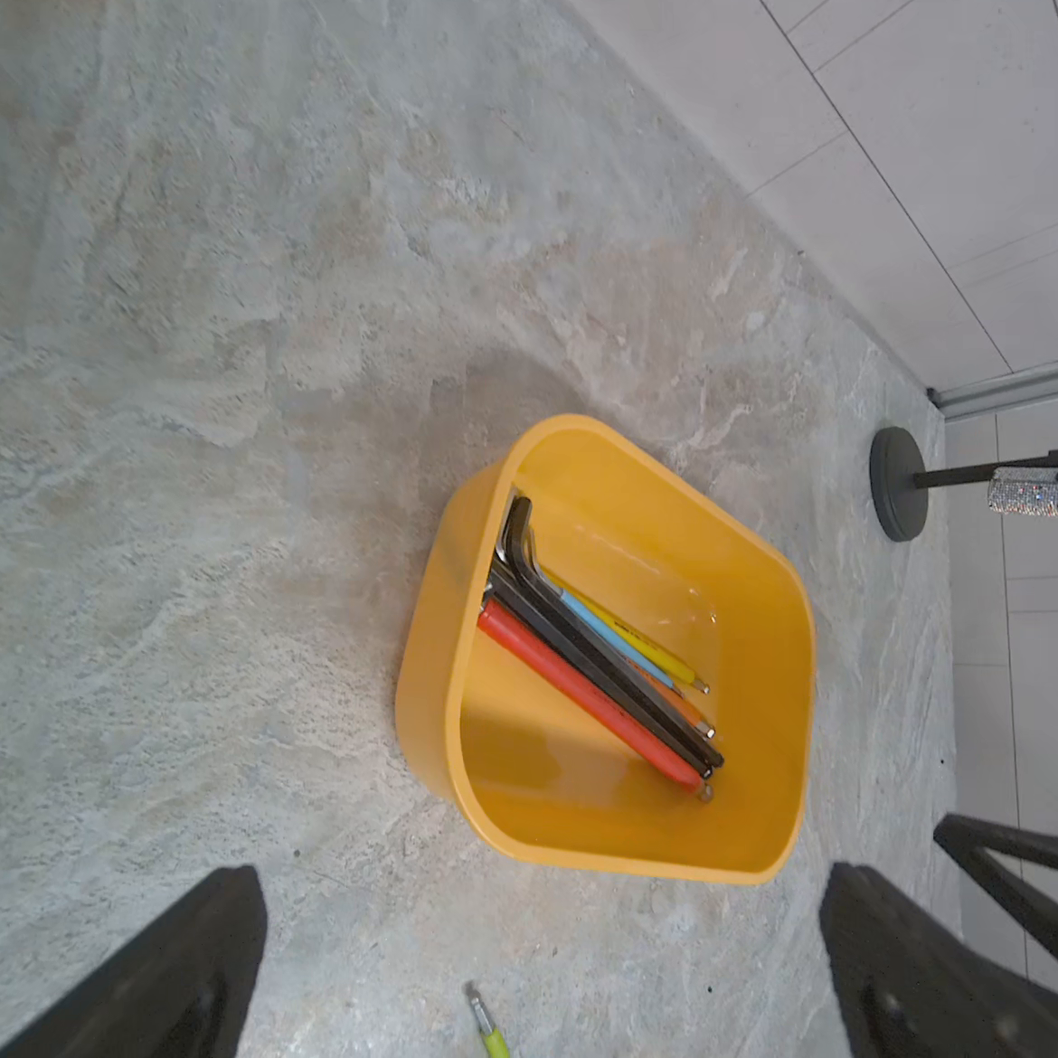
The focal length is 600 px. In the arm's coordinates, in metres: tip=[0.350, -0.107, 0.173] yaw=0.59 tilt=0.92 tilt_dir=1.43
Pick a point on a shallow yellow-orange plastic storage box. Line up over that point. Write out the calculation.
Shallow yellow-orange plastic storage box: at (508, 750)
Where the gripper would land: (246, 759)
Gap right in the picture ≈ 0.114 m
Gap up in the picture ≈ -0.009 m
Picture right, in the arm's axes = (cos(yaw), sin(yaw)) = (cos(0.59), sin(0.59)) = (0.831, 0.556)
Picture up, in the arm's axes = (-sin(yaw), cos(yaw)) = (-0.556, 0.831)
Move = gap right * picture right + gap up * picture up = 0.114 * (0.831, 0.556) + (-0.009) * (-0.556, 0.831) = (0.100, 0.056) m
Target = tip + move = (0.350, -0.107) + (0.100, 0.056) = (0.450, -0.051) m
Distance to move = sqrt(0.100^2 + 0.056^2) = 0.115 m
Lined up before the move (within 0.02 m)? 0.115 >= 0.02, so no
